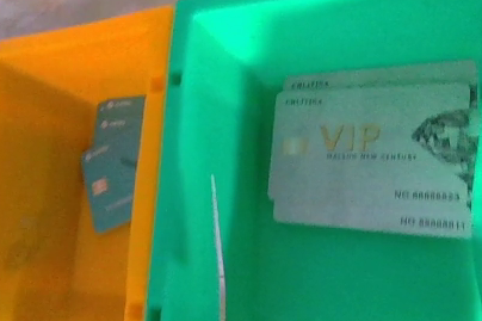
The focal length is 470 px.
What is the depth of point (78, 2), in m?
0.334
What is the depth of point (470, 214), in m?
0.184
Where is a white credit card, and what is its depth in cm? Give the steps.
Position in the image: (369, 158)
Endpoints: (368, 229), (379, 87)
Apparent size = √((379 - 368)² + (229 - 87)²) = 142 px
Real size ≈ 6.3 cm
Depth = focal length × real size / apparent size = 470 × 6.3 / 142 = 20.9 cm
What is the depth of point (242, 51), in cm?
20.3
